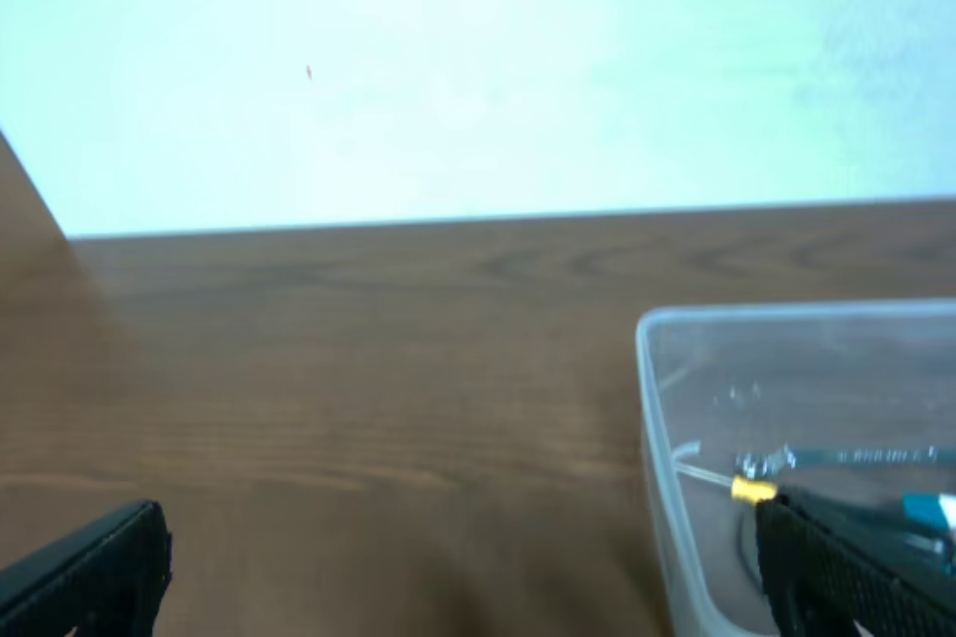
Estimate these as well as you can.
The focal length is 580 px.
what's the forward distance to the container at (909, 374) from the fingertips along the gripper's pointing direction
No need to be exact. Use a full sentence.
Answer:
The approach-axis offset between the TCP and the container is 10 inches.
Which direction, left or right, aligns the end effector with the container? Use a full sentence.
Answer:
Aligning the TCP with the container requires a shift to the right.
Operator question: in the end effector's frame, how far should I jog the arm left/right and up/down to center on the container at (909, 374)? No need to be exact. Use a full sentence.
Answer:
Aligning the claw with the container at (909, 374) in the gripper's frame takes 11 inches right and 5 inches down.
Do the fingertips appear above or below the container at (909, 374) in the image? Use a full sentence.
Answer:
The fingertips appear below the container at (909, 374) in the image.
